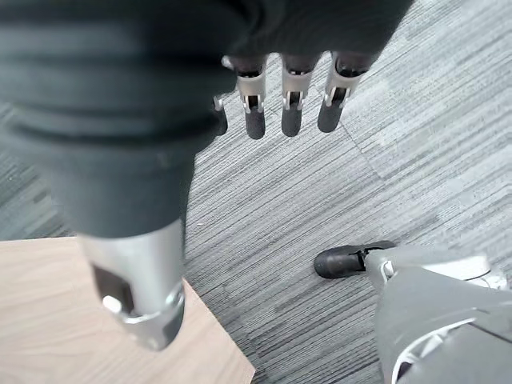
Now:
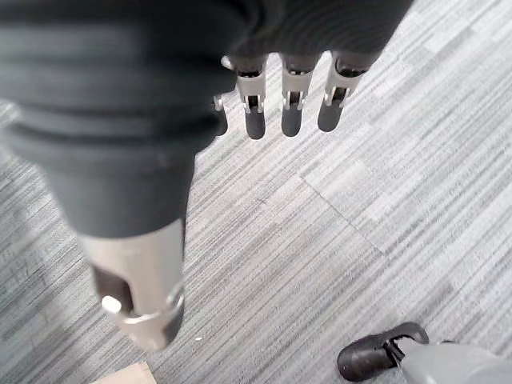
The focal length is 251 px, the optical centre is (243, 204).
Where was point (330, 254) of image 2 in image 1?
[330, 172]
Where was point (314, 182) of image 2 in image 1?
hidden
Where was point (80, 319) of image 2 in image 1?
hidden
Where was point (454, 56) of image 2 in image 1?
out of view
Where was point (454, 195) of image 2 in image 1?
[472, 131]
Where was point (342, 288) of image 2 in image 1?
[334, 203]
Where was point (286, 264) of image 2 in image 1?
[287, 175]
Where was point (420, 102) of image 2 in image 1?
[469, 25]
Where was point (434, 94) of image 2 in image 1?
[487, 18]
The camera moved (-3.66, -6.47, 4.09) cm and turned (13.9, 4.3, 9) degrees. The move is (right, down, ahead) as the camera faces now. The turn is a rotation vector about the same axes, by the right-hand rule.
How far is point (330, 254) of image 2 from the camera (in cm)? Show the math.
Same point in image 1: (330, 172)
Lens distortion: small
Corrected for the turn = (330, 172) rotated by (-13.9, -4.3, -9) degrees = (308, 222)
Shift in y = 222 − 254 = -32 px
Pixels from centre = 222 − 204 = 18 px
Depth = (focal length × move down − pixels from centre × move ahead) ÷ shift = (251 × (-6.47) − 18 × 4.09) ÷ (-32) = (-1623.97 − 73.62) ÷ (-32) = -1697.59 ÷ (-32) = 53.0 cm
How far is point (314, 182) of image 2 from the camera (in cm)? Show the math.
Same point in image 1: hidden, so can't triangulate
Depth by eye ≈ 57.3 cm
